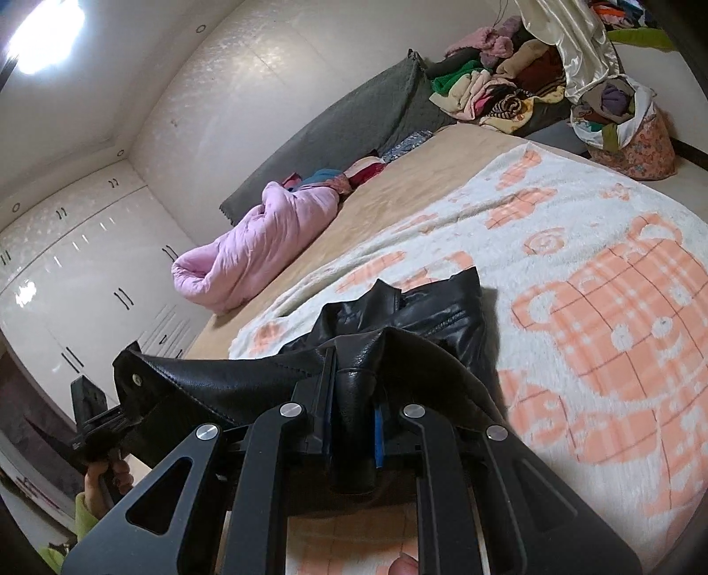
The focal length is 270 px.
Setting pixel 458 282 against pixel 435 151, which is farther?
pixel 435 151

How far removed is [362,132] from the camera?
174.4 centimetres

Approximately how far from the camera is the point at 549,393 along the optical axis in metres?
0.171

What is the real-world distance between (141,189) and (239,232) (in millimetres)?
2432

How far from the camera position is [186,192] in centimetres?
240.1

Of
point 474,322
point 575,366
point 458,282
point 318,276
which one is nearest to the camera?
point 575,366

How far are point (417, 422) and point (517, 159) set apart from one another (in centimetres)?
65.9

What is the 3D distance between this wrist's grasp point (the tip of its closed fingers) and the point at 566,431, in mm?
178

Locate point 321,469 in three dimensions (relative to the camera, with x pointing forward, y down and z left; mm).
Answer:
(64, 50, 9)

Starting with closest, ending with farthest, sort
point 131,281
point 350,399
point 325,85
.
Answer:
point 350,399 < point 325,85 < point 131,281

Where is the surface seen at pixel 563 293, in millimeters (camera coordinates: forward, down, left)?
(227, 2, -226)

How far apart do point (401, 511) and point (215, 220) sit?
294.1 centimetres

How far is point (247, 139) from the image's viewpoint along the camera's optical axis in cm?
203.6

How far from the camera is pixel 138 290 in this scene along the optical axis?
197.7 centimetres

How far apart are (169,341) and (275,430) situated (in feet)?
8.760

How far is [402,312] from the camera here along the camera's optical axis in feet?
1.096

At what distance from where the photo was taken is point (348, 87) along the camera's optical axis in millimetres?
1702

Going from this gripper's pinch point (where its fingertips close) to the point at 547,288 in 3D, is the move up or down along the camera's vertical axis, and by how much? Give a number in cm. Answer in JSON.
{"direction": "up", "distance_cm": 3.9}

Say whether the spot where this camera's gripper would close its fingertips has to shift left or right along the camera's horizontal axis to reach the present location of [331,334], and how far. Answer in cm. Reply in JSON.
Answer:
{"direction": "left", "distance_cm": 3.6}

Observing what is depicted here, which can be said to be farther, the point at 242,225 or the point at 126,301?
the point at 126,301

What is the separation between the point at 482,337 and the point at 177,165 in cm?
311.8

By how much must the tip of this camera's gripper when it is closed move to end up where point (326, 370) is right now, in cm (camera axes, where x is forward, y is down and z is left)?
(-3.1, -0.7, 1.1)

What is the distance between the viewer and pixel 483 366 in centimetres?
22.9

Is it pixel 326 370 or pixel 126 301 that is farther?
pixel 126 301

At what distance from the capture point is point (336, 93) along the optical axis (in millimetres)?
1744

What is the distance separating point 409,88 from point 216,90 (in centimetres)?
172.5

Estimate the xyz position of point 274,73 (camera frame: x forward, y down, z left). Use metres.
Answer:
(1.664, -1.824, 0.654)
